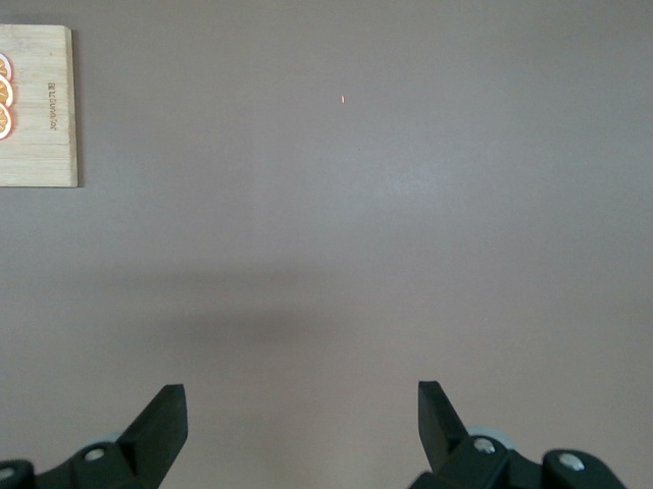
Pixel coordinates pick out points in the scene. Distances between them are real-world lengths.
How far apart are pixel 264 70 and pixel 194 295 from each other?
1.208 ft

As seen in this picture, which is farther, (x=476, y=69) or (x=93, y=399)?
(x=93, y=399)

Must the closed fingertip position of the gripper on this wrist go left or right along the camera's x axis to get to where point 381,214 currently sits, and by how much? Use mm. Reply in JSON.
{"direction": "right", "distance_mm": 92}

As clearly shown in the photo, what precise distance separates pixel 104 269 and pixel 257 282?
24.6cm

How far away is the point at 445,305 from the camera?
0.626 m

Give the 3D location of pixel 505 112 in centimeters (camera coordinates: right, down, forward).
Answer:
(27.2, -20.6, 60.5)

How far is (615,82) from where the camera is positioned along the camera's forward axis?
0.600 m

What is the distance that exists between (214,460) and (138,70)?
636 millimetres

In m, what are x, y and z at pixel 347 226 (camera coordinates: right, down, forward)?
(0.029, -0.030, 0.618)

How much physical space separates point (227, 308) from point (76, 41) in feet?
1.552

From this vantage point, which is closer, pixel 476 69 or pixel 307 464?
pixel 476 69

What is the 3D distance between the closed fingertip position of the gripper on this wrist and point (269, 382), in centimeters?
50.6

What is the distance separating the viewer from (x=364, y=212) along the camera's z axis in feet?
2.023

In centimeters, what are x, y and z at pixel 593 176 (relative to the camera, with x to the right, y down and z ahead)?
(41.2, -10.8, 61.1)

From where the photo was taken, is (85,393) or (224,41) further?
(85,393)

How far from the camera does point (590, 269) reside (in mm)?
621

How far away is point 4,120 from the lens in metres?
0.595

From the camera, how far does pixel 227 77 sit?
23.75 inches

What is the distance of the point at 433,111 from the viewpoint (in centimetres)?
60.5

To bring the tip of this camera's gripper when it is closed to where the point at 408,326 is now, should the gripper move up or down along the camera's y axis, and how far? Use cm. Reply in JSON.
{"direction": "down", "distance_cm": 6.9}

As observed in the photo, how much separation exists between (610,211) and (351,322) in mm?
443

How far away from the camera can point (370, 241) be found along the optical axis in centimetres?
62.0

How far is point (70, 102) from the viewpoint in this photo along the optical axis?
1.971ft

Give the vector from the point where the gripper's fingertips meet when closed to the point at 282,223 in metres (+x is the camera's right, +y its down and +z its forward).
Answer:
(-0.063, -0.095, 0.455)

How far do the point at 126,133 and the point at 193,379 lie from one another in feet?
1.325
